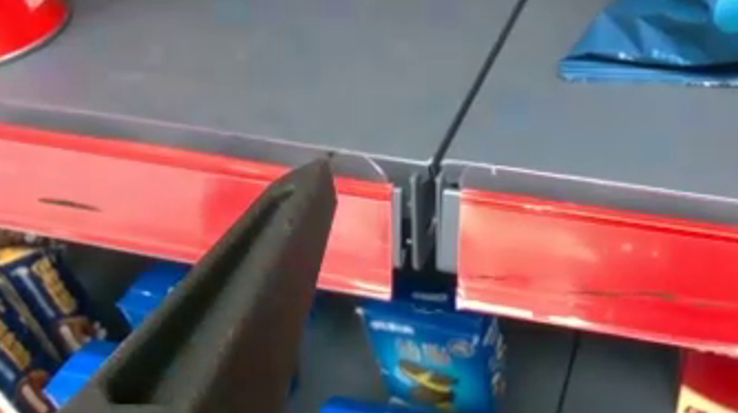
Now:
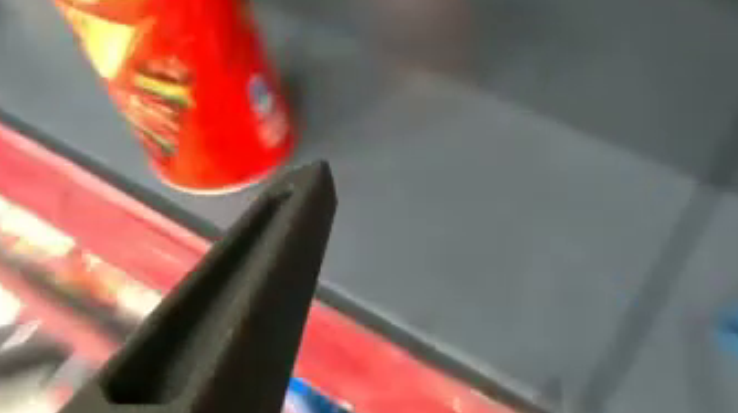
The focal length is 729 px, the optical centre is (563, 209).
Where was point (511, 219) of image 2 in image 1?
[327, 33]
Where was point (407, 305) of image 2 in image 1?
[221, 113]
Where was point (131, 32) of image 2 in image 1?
out of view
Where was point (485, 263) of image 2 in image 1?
[304, 67]
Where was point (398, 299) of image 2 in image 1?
[210, 110]
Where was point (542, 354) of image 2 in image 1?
[382, 119]
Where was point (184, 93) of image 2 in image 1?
out of view
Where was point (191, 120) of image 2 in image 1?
out of view
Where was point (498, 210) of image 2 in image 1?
[311, 29]
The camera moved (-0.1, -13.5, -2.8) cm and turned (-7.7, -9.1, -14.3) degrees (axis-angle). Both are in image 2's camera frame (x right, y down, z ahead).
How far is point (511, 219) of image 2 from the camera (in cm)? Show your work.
In image 1: (327, 33)
Lens distortion: small
Without the rotation = (327, 33) rotated by (7.7, 9.1, 14.3) degrees = (504, -106)
Disparity in y = -106 - 219 = -325 px
Pixels from centre = -106 - 209 = -315 px
Depth = (focal length * move down - pixels from centre * move ahead) / disparity = (729 * (-13.5) - (-315) * (-2.8)) / (-325) = (-9841.5 - 882) / (-325) = -10723.5 / (-325) = 33.0 cm
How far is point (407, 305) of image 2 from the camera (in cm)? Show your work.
In image 1: (221, 113)
Lens distortion: small
Without the rotation = (221, 113) rotated by (7.7, 9.1, 14.3) degrees = (388, -46)
Disparity in y = -46 - 305 = -351 px
Pixels from centre = -46 - 209 = -255 px
Depth = (focal length * move down - pixels from centre * move ahead) / disparity = (729 * (-13.5) - (-255) * (-2.8)) / (-351) = (-9841.5 - 714) / (-351) = -10555.5 / (-351) = 30.1 cm
